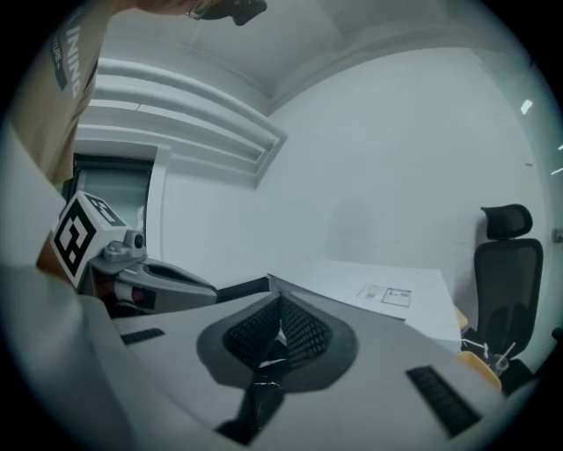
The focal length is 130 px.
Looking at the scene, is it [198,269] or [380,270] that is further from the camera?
[198,269]

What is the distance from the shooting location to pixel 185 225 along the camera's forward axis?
3.111 feet

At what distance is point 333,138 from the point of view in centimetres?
83.2

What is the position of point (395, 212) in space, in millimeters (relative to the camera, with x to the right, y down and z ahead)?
(620, -68, 593)

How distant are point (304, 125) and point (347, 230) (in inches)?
37.93

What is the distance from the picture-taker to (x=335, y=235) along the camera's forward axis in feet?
2.748

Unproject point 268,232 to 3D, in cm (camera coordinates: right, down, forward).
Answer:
(-13.2, 7.7, 128.9)

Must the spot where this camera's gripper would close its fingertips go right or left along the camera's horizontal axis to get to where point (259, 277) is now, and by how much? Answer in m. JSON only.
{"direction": "left", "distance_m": 0.059}

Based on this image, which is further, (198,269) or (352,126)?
(198,269)

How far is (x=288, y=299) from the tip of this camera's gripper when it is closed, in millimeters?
18

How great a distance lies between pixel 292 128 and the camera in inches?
43.22

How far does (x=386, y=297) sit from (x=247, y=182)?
1.452 m

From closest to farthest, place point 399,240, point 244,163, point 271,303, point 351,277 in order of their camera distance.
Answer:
point 271,303
point 351,277
point 399,240
point 244,163

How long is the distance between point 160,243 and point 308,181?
122.0 cm

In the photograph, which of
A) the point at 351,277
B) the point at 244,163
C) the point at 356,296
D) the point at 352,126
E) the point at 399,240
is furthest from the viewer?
the point at 244,163

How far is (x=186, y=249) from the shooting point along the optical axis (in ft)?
3.097

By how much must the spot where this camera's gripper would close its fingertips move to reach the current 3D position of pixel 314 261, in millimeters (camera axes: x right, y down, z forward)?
(137, 92, 408)

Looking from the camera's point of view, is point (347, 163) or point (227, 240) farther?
point (227, 240)

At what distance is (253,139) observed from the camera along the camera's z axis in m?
1.155

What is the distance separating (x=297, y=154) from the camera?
3.476ft

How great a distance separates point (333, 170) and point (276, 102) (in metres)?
1.274

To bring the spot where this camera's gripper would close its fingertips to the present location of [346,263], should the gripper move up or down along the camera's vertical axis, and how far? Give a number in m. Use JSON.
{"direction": "down", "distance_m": 0.085}

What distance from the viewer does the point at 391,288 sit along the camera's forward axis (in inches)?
8.22

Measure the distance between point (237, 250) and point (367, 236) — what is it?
1.114m

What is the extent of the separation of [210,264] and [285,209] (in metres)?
0.833

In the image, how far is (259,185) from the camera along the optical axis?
4.602ft

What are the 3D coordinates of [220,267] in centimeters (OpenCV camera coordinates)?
(-57.6, 39.4, 113.9)
